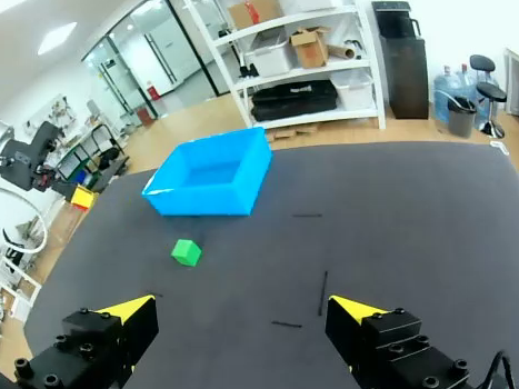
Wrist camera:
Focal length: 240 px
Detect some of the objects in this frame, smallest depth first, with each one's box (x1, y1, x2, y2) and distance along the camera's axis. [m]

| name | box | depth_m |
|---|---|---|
| green cube | [171, 239, 202, 267] | 0.351 |
| blue plastic bin | [142, 128, 272, 216] | 0.505 |
| cardboard box | [290, 27, 329, 69] | 1.175 |
| white metal shelf | [234, 57, 370, 91] | 1.262 |
| clear plastic storage box | [330, 69, 375, 110] | 1.403 |
| white metal shelf | [253, 107, 379, 129] | 1.581 |
| black bag | [251, 80, 338, 121] | 1.681 |

